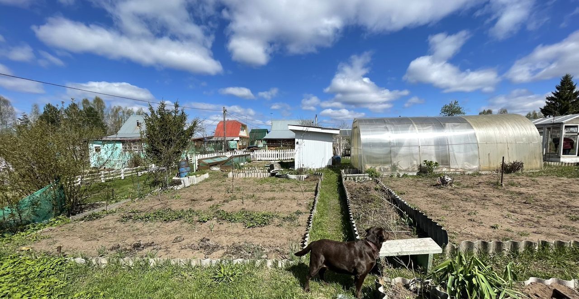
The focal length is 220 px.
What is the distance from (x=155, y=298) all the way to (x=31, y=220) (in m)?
5.84

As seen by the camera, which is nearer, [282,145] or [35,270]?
[35,270]

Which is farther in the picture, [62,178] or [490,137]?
[490,137]

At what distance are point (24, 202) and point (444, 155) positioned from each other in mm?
17183

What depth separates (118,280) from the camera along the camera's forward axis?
3.40 metres

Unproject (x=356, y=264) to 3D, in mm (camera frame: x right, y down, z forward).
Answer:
(886, 1529, 2859)

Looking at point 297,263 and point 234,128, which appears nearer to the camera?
point 297,263

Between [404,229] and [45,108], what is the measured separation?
1512 inches

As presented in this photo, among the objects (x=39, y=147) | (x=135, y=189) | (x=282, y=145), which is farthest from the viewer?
(x=282, y=145)

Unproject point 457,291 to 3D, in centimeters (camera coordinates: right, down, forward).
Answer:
(178, 150, 228)

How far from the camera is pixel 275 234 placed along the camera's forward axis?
5020mm

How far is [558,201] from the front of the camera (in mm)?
6605

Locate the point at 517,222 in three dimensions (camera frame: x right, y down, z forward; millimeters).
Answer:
(5467, 1750, 5156)

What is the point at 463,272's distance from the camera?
7.91 feet

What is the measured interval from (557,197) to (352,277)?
8.66 meters

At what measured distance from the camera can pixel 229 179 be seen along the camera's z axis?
12211mm

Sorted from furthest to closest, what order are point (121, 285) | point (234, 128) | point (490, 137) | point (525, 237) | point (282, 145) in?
point (234, 128), point (282, 145), point (490, 137), point (525, 237), point (121, 285)

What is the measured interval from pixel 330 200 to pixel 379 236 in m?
5.02

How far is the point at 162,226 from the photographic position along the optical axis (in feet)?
18.7

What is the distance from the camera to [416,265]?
3.56m

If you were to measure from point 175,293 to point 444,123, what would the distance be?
15.5 metres

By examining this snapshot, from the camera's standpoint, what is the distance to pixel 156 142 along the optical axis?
34.1 ft

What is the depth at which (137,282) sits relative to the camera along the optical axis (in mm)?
3330
